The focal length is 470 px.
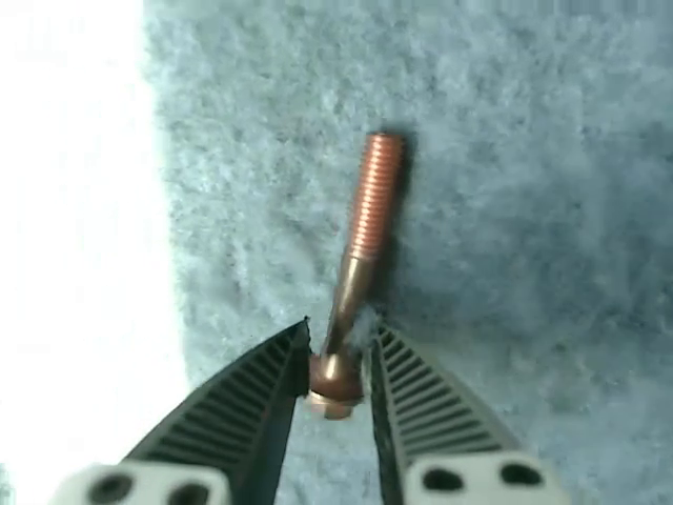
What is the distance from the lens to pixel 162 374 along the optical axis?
0.16 metres

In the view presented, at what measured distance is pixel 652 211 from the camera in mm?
103

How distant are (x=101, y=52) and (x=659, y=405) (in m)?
0.17

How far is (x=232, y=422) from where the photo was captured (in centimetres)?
8.9

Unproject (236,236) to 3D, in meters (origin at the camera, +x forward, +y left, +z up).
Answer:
(0.131, 0.028, 0.004)

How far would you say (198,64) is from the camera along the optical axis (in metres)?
0.12

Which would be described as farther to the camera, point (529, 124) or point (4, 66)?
point (4, 66)

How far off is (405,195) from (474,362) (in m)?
0.05

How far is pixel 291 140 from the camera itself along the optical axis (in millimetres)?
117

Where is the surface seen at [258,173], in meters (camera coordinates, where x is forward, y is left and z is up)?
(0.122, 0.020, 0.020)

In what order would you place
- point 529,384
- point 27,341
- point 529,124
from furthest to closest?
point 27,341, point 529,384, point 529,124

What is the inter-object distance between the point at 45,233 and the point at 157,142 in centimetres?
5.3

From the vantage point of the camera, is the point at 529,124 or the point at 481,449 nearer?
the point at 481,449

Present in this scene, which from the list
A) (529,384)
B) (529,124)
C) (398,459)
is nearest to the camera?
(398,459)

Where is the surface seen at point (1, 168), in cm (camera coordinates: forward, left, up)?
(14.2, 10.0, 2.5)

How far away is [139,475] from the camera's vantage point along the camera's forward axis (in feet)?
0.23

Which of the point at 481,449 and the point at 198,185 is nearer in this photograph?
the point at 481,449

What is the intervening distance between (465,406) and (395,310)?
1.70 inches

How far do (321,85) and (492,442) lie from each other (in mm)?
82

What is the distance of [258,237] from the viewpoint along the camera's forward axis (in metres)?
0.13

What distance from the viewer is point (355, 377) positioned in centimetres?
11.5

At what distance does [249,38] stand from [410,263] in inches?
2.60

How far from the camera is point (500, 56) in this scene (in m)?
0.10
